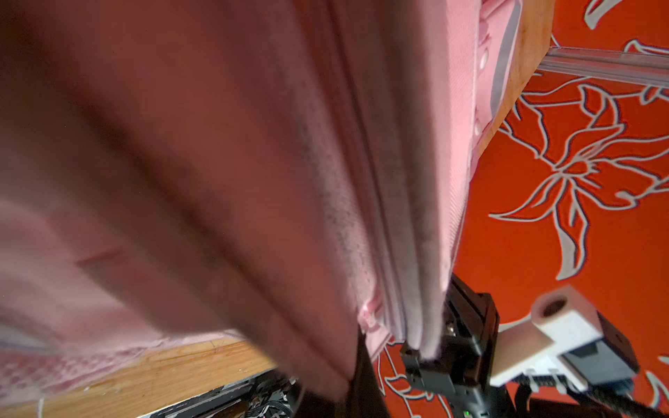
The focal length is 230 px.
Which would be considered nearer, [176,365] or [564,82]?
[176,365]

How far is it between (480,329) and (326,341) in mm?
197

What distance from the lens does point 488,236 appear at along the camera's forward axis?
557 millimetres

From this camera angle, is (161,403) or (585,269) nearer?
(161,403)

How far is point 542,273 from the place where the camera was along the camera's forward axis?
486 millimetres

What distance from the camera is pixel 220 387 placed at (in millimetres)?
294

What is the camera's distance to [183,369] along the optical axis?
0.768ft

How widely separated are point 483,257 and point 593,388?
0.430 metres

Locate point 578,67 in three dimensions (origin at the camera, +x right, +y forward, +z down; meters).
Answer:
(0.522, 0.511, -0.272)

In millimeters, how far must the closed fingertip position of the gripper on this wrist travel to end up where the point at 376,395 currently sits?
33

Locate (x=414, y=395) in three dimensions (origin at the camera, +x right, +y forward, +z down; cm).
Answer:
(18.4, 58.1, 45.2)

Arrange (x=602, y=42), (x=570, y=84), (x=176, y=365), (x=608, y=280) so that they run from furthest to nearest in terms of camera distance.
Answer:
(x=570, y=84), (x=602, y=42), (x=608, y=280), (x=176, y=365)

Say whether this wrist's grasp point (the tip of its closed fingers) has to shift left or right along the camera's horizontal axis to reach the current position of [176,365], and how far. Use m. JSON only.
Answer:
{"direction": "left", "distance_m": 0.157}

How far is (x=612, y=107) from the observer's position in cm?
47.5

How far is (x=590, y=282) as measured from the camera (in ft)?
1.456

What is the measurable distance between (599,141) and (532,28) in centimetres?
27.2

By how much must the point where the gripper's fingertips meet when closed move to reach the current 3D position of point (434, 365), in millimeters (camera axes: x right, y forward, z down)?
(81, 105, 80)

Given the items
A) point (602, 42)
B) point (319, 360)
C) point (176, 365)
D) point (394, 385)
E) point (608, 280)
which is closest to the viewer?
point (319, 360)

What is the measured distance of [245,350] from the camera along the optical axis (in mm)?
286

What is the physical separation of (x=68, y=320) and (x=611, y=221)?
27.85 inches

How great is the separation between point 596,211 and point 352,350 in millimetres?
629

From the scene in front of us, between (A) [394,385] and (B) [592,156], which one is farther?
(A) [394,385]

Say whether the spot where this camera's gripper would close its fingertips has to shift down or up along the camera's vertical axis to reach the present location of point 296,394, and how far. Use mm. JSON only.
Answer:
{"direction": "down", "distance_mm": 254}

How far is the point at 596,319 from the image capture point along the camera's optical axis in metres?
0.154

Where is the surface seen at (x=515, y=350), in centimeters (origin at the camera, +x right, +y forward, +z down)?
(14.0, 18.6, 11.1)

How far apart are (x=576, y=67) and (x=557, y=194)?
0.878 ft

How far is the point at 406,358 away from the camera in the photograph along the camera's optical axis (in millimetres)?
211
